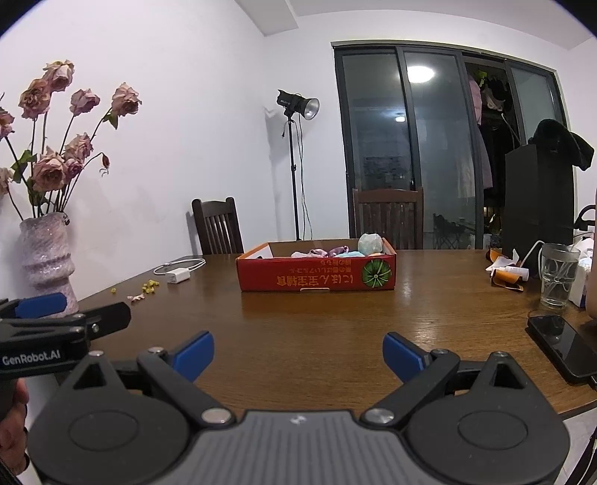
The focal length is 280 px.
<question>Say the depth of the spot at (286, 224). Answer in a sentence.</question>
<answer>The spot at (286, 224) has a depth from the camera of 7.5 ft.</answer>
<question>The spot at (247, 365) or the spot at (280, 180), farther from camera? Answer in a sentence.</question>
<answer>From the camera's viewpoint, the farther of the spot at (247, 365) and the spot at (280, 180) is the spot at (280, 180).</answer>
<question>Determine whether the spot at (235, 76) or the spot at (518, 253) is closer to the camera. Answer in a sentence.</question>
<answer>In this photo, of the spot at (235, 76) and the spot at (518, 253), the one closer to the camera is the spot at (518, 253).</answer>
<question>Check whether the distance from the camera to the spot at (240, 152) exceeds 10 ft.</question>
<answer>Nope.</answer>
<question>Estimate the camera's range to the spot at (194, 210). Answer in a sentence.</question>
<answer>The camera is separated from the spot at (194, 210) by 3.6 ft.</answer>
<question>Measure the spot at (247, 365) to the spot at (518, 253), straight line. Answer in a sentence.</question>
<answer>The spot at (247, 365) and the spot at (518, 253) sit about 2.3 ft from each other.</answer>
